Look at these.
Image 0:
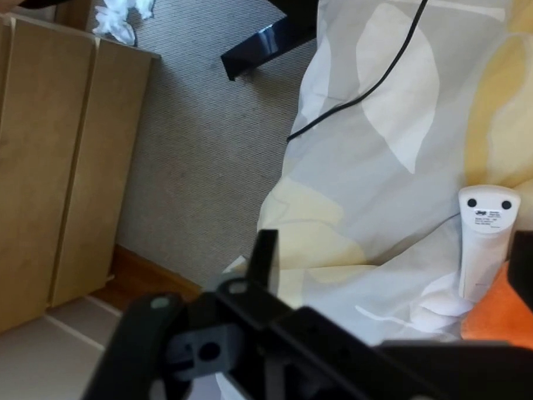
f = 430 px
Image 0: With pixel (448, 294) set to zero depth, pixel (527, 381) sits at -40.6 centimeters.
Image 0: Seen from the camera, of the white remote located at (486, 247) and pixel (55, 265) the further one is pixel (55, 265).
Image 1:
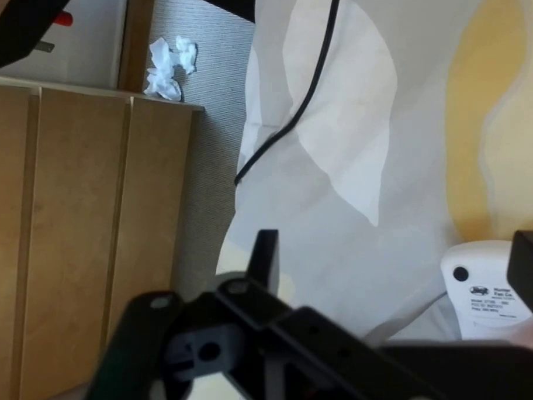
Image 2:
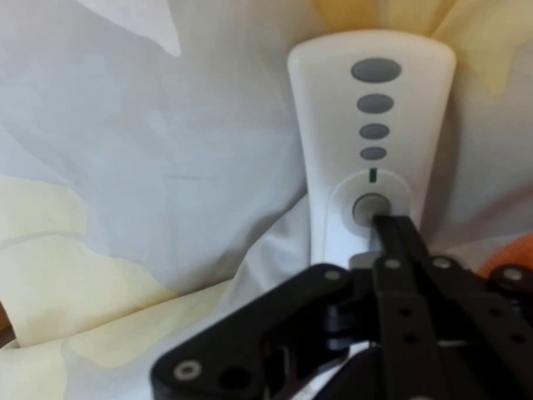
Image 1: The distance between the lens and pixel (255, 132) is 38.7 centimeters.
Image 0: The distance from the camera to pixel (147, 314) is 10.5 centimeters.
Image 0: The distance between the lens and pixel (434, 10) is 44.1 centimeters.
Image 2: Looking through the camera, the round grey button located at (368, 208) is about 15.9 centimeters away.
